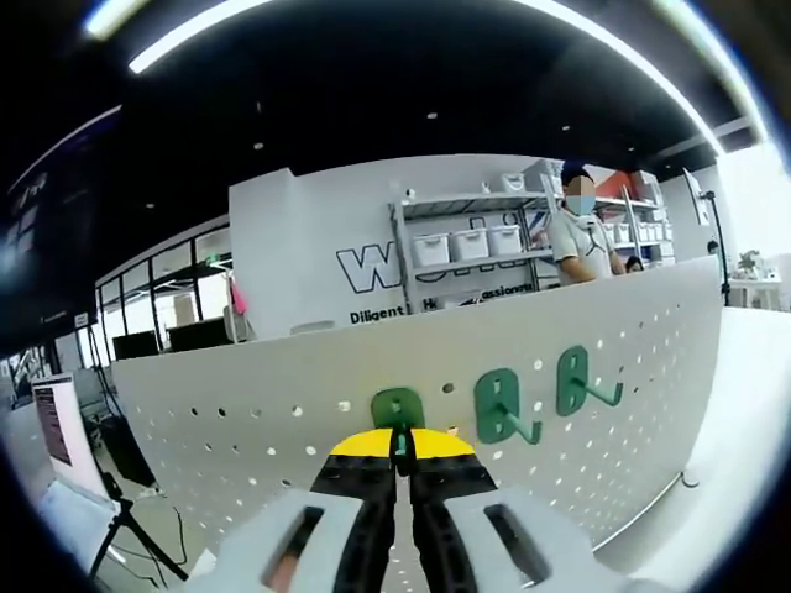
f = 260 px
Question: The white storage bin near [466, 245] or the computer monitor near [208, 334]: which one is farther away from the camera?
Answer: the computer monitor

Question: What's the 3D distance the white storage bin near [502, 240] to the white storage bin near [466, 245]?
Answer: Straight line: 15 in.

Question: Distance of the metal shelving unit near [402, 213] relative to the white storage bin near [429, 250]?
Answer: About 15 in, straight-line.

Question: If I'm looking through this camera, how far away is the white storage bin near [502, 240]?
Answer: It's roughly 86 in from the lens.

